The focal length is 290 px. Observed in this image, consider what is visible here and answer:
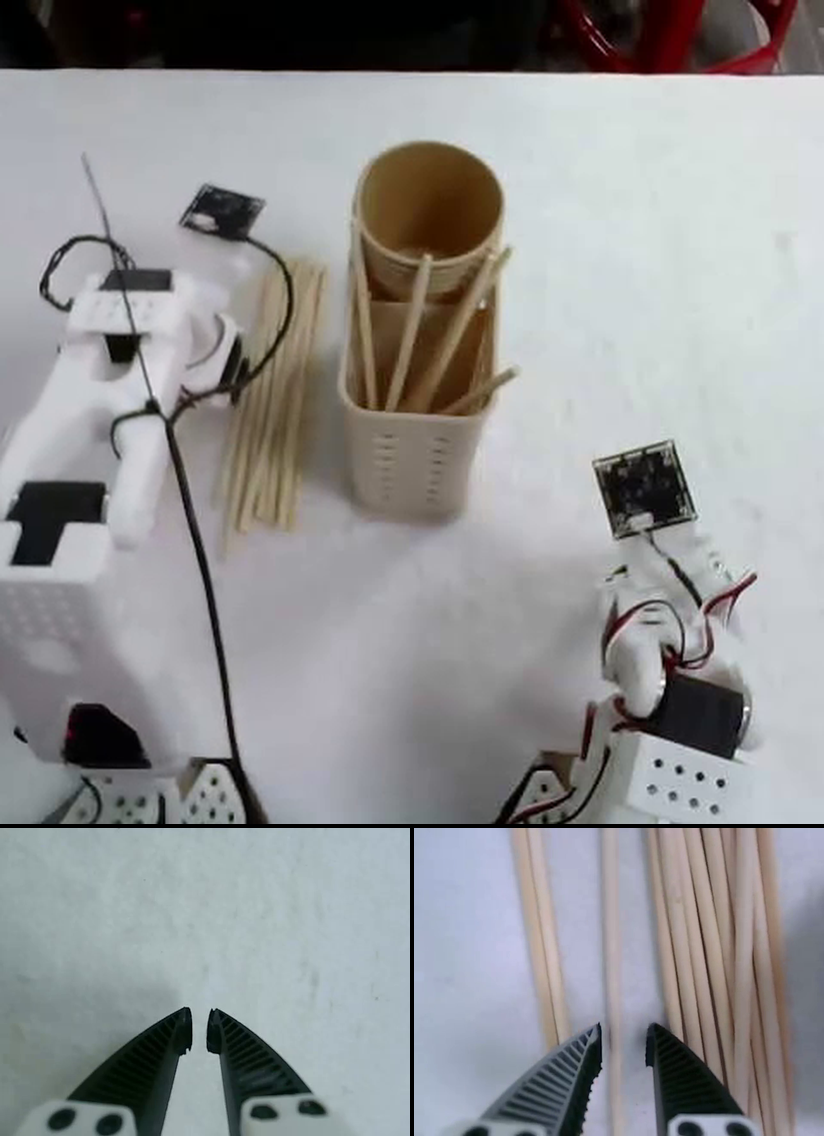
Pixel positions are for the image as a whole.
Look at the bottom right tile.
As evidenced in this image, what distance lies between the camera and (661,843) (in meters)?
0.11

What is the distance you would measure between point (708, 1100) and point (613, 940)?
70mm

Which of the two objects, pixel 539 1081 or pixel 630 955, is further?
pixel 630 955

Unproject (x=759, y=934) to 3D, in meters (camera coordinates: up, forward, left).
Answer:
(0.019, 0.116, -0.056)

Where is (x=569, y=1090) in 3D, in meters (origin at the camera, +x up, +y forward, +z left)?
(-0.034, 0.091, 0.016)

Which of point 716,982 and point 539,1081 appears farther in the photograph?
point 716,982

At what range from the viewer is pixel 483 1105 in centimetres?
14.6

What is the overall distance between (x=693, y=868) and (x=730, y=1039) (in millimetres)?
73

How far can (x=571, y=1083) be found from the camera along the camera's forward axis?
0.09 meters

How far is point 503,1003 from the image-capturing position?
13.4cm

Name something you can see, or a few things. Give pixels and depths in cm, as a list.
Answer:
- white tabletop [465,956]: 12.9 cm

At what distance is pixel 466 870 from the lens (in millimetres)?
121

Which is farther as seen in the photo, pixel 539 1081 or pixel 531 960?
pixel 531 960

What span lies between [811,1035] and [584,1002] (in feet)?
0.33

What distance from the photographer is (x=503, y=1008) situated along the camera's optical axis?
134 mm

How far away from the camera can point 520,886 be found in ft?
0.39

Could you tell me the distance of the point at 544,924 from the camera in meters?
0.12
